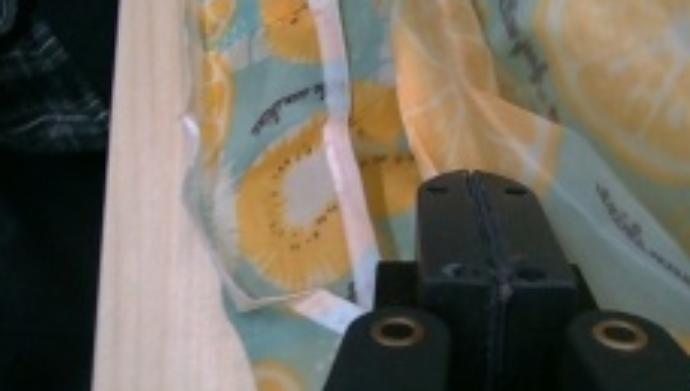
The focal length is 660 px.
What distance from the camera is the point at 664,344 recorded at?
0.217 feet

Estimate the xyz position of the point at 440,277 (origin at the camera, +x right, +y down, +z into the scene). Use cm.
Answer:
(1.1, 1.0, 7.8)

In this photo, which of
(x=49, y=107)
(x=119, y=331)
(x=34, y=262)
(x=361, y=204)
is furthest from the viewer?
(x=49, y=107)

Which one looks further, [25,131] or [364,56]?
[25,131]

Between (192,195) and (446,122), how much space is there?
7.9 centimetres

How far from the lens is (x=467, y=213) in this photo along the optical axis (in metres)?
0.094

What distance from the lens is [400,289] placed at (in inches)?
3.50

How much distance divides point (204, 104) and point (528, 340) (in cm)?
14.6

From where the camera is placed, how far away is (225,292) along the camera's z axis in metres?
0.178

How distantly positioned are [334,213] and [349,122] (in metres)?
0.025

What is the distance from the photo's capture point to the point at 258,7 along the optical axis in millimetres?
201

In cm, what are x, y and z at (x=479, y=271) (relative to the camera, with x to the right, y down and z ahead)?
(1.6, 0.9, 7.9)

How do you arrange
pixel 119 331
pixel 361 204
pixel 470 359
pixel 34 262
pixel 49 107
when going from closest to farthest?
pixel 470 359
pixel 361 204
pixel 119 331
pixel 34 262
pixel 49 107

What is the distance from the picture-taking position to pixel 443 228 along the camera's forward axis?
90mm

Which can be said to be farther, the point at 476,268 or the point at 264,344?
the point at 264,344

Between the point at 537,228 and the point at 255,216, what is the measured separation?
10.2 centimetres

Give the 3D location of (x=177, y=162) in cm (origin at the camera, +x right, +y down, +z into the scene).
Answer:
(-5.1, -1.0, 20.7)

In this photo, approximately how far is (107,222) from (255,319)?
2.46 inches

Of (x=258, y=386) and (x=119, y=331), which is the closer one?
(x=258, y=386)

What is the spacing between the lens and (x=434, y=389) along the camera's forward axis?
0.062 m

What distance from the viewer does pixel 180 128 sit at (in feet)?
0.696

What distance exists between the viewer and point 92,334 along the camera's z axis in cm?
25.1

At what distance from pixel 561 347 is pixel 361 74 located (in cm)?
12.1
